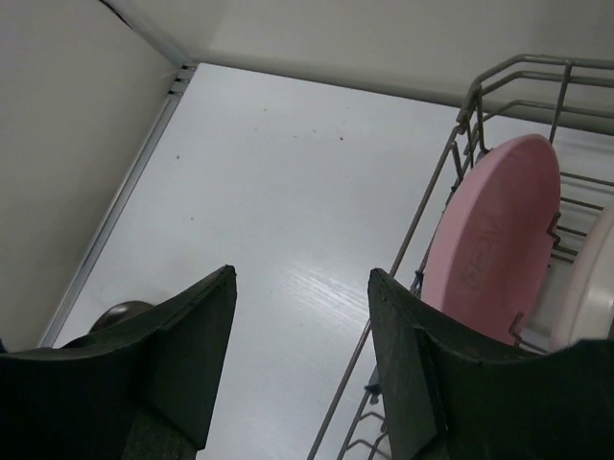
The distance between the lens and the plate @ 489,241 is 0.250 m.
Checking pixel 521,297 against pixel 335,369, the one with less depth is pixel 521,297.
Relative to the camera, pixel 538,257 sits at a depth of 0.329 m.
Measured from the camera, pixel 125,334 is 0.080 m away.
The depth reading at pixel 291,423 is 0.448 m.
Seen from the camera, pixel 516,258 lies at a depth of 0.298 m.
